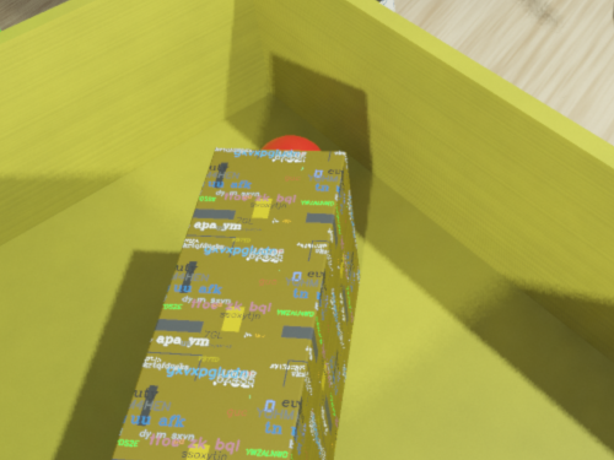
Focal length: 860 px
* **the surface at (370,71) observed depth:** 446 millimeters
* **line length the surface at (370,71) to the box at (244,362):** 189 millimeters
* **nearest pick (the box at (244,362), the surface at (454,57)):** the box at (244,362)
* **deeper of the surface at (257,337) and the surface at (441,65):** the surface at (441,65)
* **camera depth of the surface at (25,454):** 416 millimeters
* **the surface at (404,69) depth:** 417 millimeters
* **the surface at (256,144) range from camera:** 537 millimeters
